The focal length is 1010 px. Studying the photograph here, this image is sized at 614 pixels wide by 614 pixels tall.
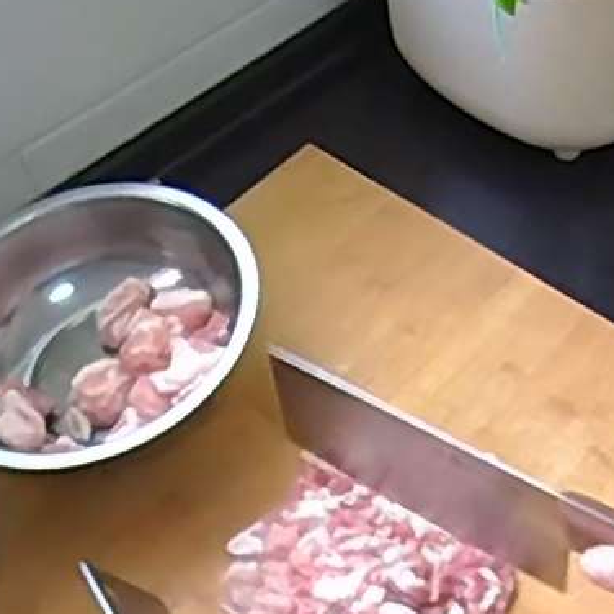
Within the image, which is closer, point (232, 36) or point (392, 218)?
point (392, 218)

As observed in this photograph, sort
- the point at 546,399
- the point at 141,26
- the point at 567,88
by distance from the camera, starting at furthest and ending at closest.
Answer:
the point at 141,26 → the point at 567,88 → the point at 546,399

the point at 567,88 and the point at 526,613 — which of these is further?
the point at 567,88

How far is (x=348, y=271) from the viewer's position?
681 millimetres

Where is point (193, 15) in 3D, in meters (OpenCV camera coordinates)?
(-0.089, -0.229, 0.782)

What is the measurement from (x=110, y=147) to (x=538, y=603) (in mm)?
460

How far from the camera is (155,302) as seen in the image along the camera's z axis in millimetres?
665

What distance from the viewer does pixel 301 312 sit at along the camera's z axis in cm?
65.4

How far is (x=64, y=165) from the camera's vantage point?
2.415 feet

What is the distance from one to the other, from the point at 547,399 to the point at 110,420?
26.5 cm

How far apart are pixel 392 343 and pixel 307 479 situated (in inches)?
4.32

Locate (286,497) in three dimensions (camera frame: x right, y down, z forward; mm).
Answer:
(-11, 107, 579)

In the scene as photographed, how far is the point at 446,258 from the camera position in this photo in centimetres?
67.4

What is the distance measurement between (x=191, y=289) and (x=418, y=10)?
0.857ft

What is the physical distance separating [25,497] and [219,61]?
0.398m

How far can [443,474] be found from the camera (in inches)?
22.30

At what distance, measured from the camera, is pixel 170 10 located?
0.764 meters

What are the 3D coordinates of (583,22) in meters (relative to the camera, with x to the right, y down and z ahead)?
(0.176, -0.181, 0.620)

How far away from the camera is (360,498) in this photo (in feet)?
1.858

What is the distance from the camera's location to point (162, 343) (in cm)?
62.8

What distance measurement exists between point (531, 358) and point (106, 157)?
36.5cm

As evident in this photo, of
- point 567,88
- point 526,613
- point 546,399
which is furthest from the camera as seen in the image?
point 567,88

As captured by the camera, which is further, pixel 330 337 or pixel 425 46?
pixel 425 46
